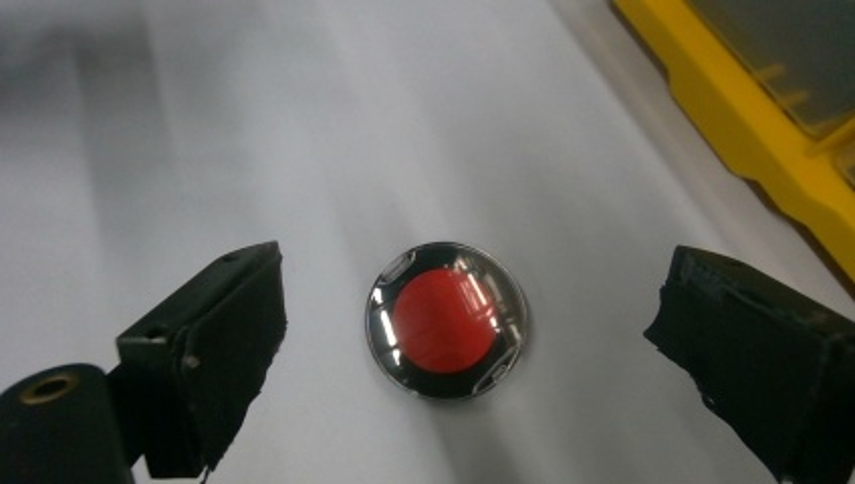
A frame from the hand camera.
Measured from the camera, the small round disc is 6.6 inches away.
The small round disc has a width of 2.4 inches.
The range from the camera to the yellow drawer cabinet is 6.9 inches.
